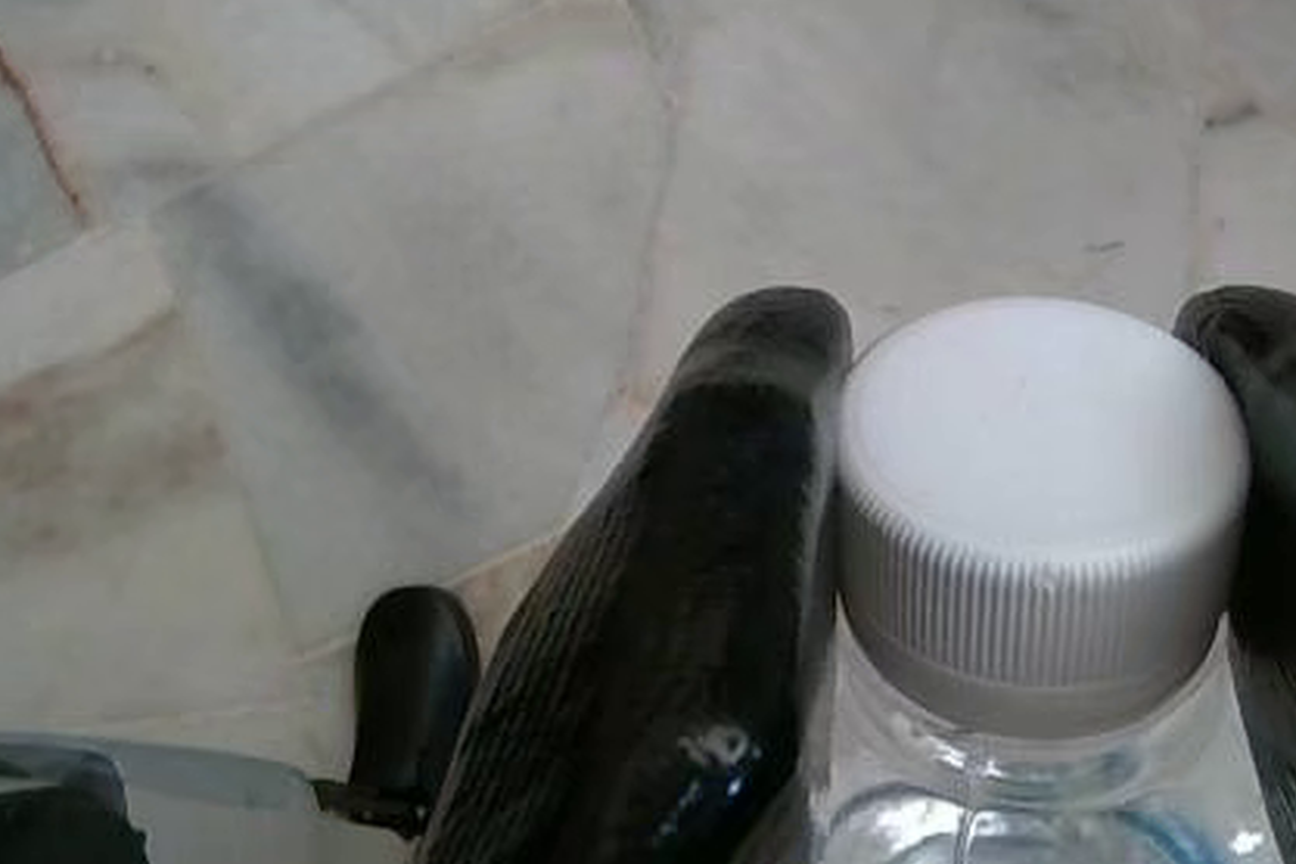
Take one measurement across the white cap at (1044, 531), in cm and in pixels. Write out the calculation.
Physical size ≈ 3.0 cm
Edges: (1044, 299), (1044, 735)
Size in pixels = 735 - 299 = 436 px
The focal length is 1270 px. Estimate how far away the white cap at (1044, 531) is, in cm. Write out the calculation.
Depth = focal length * physical size / size in pixels = 1270 * 3.0 / 436 = 8.7 cm
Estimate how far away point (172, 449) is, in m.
0.76
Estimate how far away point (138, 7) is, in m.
0.86
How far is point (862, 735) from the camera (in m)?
0.09
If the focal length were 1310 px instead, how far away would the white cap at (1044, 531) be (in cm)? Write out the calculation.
Depth = focal length * physical size / size in pixels = 1310 * 3.0 / 436 = 9.0 cm
